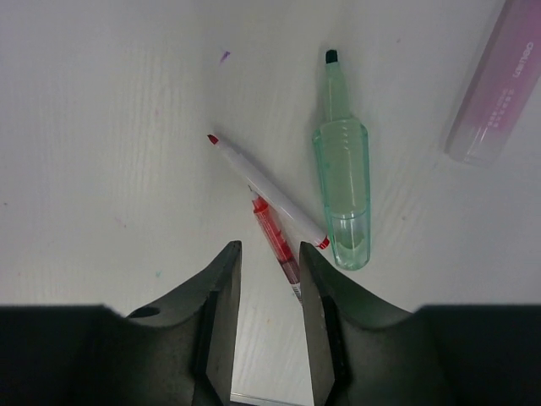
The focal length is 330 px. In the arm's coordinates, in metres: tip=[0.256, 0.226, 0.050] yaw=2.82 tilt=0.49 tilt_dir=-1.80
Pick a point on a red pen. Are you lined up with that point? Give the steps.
Red pen: at (269, 223)
Spot straight below the gripper: (274, 216)
Offset right in the picture ≈ -0.003 m
Offset up in the picture ≈ -0.004 m
Picture right, in the arm's axes = (cos(yaw), sin(yaw)) = (cos(2.82), sin(2.82)) = (-0.949, 0.316)
Picture up, in the arm's axes = (-sin(yaw), cos(yaw)) = (-0.316, -0.949)
Move = offset right × picture right + offset up × picture up = -0.003 × (-0.949, 0.316) + (-0.004) × (-0.316, -0.949) = (0.004, 0.003) m
Target = tip + move = (0.256, 0.226) + (0.004, 0.003) = (0.260, 0.229) m
Distance to move = √(0.004² + 0.003²) = 0.005 m
Lined up (within 0.02 m)? 0.005 < 0.02, so yes
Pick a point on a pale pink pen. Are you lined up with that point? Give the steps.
Pale pink pen: at (508, 72)
Spot straight below the gripper: (274, 216)
Offset right in the picture ≈ 0.106 m
Offset up in the picture ≈ 0.074 m
Picture right, in the arm's axes = (cos(yaw), sin(yaw)) = (cos(2.82), sin(2.82)) = (-0.949, 0.316)
Picture up, in the arm's axes = (-sin(yaw), cos(yaw)) = (-0.316, -0.949)
Move = offset right × picture right + offset up × picture up = 0.106 × (-0.949, 0.316) + 0.074 × (-0.316, -0.949) = (-0.124, -0.037) m
Target = tip + move = (0.256, 0.226) + (-0.124, -0.037) = (0.132, 0.189) m
Distance to move = √((-0.124)² + (-0.037)²) = 0.129 m
Lined up (within 0.02 m)? 0.129 ≥ 0.02, so no
